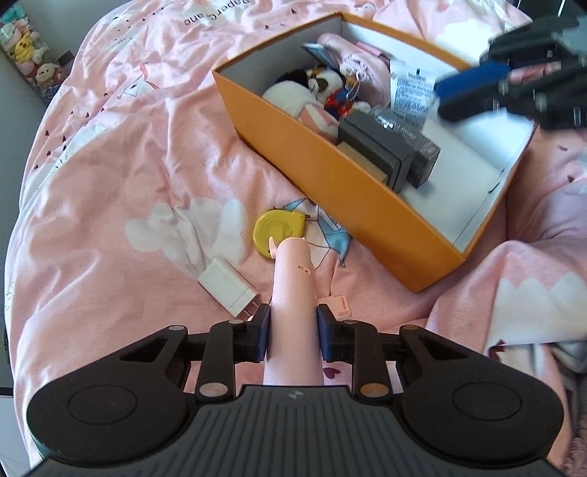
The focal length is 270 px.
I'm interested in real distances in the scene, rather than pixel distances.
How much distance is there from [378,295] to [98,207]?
1.067ft

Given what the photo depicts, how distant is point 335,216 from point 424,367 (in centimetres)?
21.9

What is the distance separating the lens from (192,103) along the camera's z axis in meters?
0.313

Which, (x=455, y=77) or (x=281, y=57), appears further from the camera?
(x=281, y=57)

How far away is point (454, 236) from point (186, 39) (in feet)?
1.991

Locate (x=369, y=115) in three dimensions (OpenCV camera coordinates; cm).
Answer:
(7.3, -12.6, 24.3)

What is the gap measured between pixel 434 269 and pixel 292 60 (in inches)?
11.86

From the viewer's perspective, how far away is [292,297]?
0.140 metres

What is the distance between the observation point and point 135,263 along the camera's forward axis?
8.93 inches

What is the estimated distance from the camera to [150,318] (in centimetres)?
20.3

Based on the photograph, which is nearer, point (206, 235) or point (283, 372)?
point (283, 372)

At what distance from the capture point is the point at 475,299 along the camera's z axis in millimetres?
151

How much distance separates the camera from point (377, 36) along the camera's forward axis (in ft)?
0.907

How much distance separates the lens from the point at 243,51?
24.9 centimetres

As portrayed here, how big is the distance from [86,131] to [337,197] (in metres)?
0.405

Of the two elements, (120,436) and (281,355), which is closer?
(120,436)

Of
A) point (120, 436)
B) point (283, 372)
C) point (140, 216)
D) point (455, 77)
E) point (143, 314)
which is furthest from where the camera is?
point (140, 216)

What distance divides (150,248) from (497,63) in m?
0.323

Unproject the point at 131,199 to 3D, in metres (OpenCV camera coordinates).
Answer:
(-0.199, -0.053, 0.286)

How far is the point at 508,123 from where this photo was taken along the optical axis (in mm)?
224

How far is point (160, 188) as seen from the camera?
0.977 feet

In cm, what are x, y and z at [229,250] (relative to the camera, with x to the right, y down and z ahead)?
(-7.0, 0.7, 28.4)

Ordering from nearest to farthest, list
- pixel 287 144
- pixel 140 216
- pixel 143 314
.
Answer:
pixel 143 314 < pixel 287 144 < pixel 140 216
